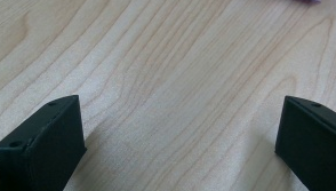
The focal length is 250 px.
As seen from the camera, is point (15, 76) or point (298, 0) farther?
point (298, 0)

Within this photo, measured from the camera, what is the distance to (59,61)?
0.120 m

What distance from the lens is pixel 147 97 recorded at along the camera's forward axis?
11.2 centimetres

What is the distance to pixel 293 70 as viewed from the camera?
0.122 m

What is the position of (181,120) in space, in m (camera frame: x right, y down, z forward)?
(0.006, 0.011, 0.107)

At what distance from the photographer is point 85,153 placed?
100 mm

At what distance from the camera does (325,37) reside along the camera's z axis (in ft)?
0.434

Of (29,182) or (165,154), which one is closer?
(29,182)

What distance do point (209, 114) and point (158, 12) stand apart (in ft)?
0.215

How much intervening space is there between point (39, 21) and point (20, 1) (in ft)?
0.066

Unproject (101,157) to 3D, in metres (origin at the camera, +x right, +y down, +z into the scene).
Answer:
(-0.027, 0.025, 0.098)

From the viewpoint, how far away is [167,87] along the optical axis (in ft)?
0.377

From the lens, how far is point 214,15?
0.138 metres

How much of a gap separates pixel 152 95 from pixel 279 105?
0.187ft

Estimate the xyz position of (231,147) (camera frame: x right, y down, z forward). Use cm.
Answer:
(2.6, 2.1, 10.2)

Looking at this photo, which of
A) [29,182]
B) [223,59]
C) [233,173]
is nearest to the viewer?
[29,182]

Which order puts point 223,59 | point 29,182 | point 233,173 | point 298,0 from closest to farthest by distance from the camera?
point 29,182 < point 233,173 < point 223,59 < point 298,0

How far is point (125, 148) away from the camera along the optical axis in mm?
101

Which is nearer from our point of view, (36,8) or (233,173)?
(233,173)

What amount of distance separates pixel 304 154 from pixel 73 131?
0.074m

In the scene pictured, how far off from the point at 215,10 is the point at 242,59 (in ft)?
0.111

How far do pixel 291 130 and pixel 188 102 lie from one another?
0.044 m

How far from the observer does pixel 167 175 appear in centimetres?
9.6
